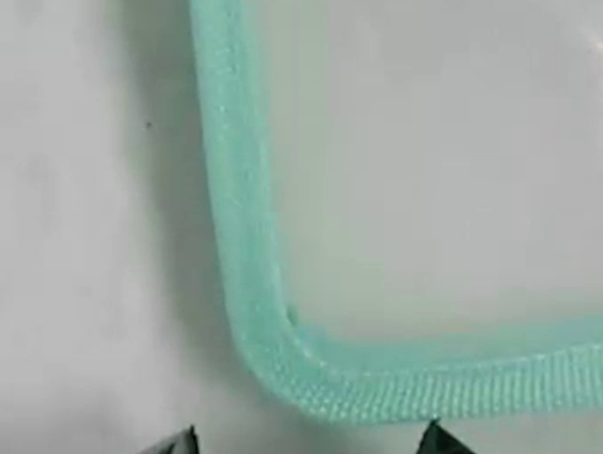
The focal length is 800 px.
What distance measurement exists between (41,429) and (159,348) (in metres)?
0.030

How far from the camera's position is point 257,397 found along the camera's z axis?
0.169 meters

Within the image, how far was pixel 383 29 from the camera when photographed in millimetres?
191

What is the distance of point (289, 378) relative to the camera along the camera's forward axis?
0.167m

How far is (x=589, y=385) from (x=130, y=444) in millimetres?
96

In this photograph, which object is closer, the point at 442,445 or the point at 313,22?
the point at 442,445

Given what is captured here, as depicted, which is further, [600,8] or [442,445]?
[600,8]

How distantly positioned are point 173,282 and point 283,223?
28 mm

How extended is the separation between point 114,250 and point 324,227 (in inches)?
1.84

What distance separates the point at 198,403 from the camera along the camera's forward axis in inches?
6.55

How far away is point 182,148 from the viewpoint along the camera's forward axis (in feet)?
0.585

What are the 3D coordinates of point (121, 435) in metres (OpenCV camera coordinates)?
(-0.038, 0.043, 0.163)

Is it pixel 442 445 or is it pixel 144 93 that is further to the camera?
pixel 144 93

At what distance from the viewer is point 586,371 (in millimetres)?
170

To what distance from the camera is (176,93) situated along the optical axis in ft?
0.597

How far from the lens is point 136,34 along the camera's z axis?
0.183m

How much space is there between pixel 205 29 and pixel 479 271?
0.081 meters

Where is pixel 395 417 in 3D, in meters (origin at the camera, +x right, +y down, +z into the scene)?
(0.019, 0.039, 0.163)

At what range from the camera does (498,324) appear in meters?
0.178

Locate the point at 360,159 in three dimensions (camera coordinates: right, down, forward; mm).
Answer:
(13, -15, 185)

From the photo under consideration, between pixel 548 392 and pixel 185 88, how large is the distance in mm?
102
